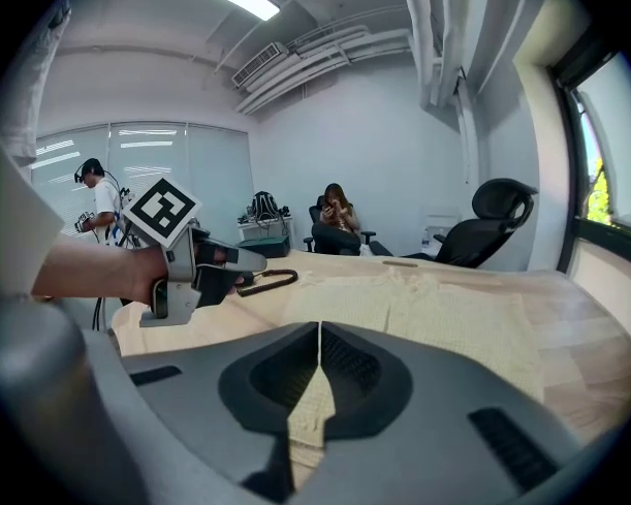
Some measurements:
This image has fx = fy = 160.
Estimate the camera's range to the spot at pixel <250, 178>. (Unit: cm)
The depth is 237 cm.
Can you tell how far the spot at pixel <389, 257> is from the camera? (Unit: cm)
About 54 cm from the camera.
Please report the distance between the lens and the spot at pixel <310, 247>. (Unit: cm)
Looks like 136 cm.
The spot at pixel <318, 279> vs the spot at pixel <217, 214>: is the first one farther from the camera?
no
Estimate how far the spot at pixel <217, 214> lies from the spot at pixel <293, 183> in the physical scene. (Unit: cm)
Around 120 cm, point to point.
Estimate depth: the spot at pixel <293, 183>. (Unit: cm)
Around 213 cm.
